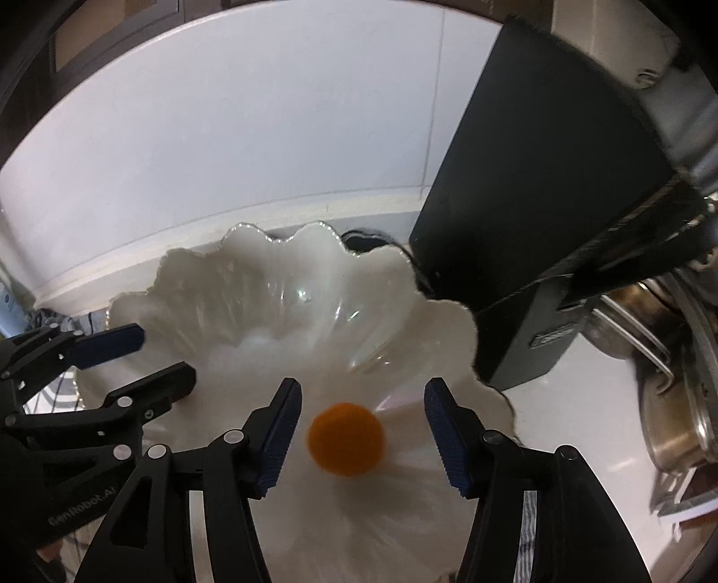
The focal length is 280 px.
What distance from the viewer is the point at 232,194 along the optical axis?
21.6 centimetres

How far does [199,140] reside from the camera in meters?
0.164

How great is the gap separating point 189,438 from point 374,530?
14.4cm

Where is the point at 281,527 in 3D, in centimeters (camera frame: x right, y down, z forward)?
(-5.2, 13.9, 12.9)

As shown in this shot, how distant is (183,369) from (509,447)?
0.488 feet

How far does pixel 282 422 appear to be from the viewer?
0.089 meters

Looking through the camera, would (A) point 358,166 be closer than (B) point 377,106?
No

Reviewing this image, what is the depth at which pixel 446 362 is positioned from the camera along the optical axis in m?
0.156

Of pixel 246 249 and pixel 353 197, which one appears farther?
pixel 353 197

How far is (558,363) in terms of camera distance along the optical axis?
0.678ft

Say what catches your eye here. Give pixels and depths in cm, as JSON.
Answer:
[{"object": "black box", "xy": [529, 189], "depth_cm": 9.5}, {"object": "orange round fruit", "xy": [346, 443], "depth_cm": 14.1}]

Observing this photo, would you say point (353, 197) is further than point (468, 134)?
Yes

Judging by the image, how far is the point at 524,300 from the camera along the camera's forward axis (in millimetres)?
121

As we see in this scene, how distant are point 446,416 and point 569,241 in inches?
3.13

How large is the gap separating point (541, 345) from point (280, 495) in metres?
0.194

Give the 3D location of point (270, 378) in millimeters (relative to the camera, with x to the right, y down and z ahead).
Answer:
(-68, 52, 192)

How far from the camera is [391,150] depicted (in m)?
0.218

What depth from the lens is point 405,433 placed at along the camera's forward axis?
0.520 ft
